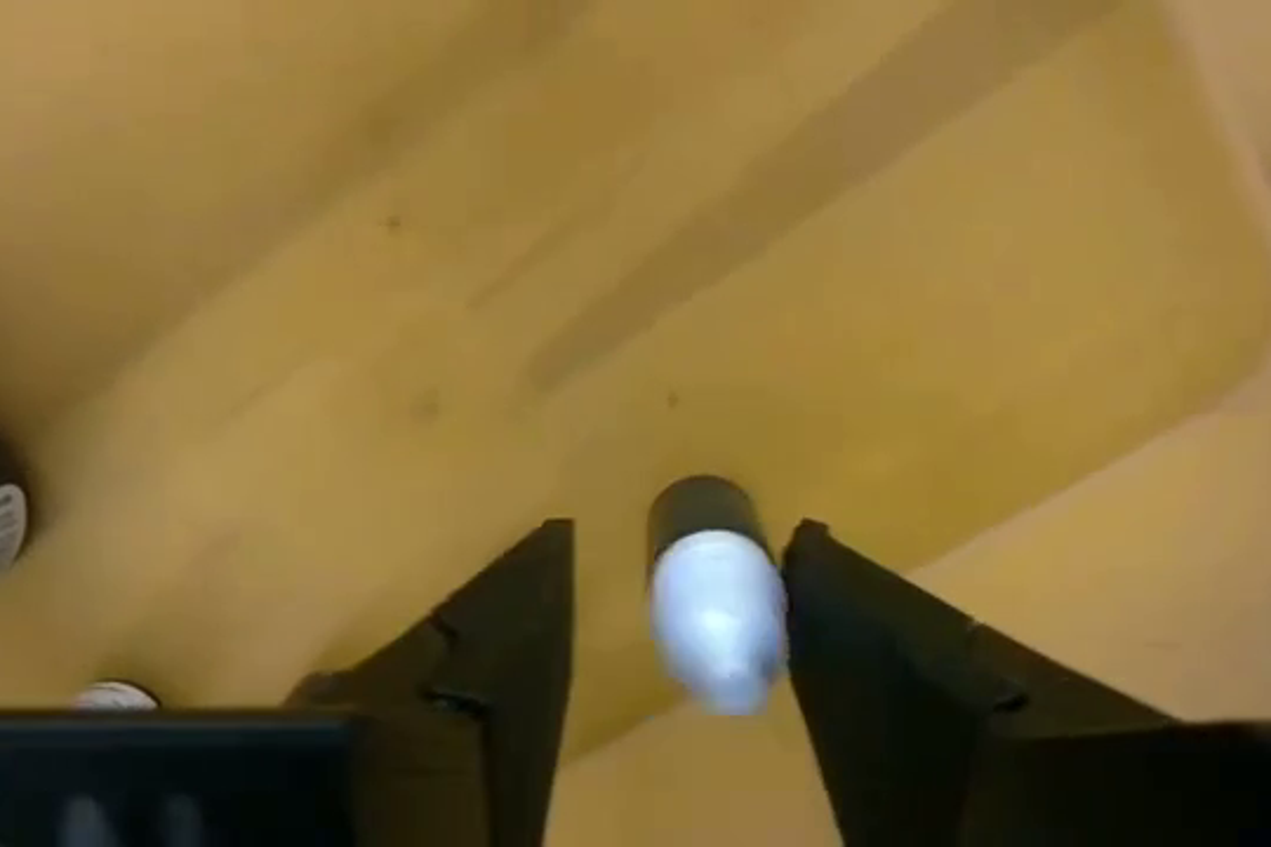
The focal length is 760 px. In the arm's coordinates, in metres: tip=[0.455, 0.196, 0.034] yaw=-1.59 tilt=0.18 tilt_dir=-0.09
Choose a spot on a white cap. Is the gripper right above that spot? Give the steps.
White cap: pixel (719, 587)
Going straight down, the gripper lands at: (693, 563)
Error right in the picture ≈ 0.002 m
Error up in the picture ≈ 0.002 m
Picture right, in the arm's axes = (cos(yaw), sin(yaw)) = (cos(-1.59), sin(-1.59)) = (-0.019, -1.000)
Picture up, in the arm's axes = (-sin(yaw), cos(yaw)) = (1.000, -0.019)
Move = error right × picture right + error up × picture up = 0.002 × (-0.019, -1.000) + 0.002 × (1.000, -0.019) = (0.002, -0.002) m
New position = tip + move = (0.455, 0.196) + (0.002, -0.002) = (0.457, 0.194) m
Distance to move = √(0.002² + (-0.002)²) = 0.003 m
Lined up (within 0.02 m)? 0.003 < 0.02, so yes
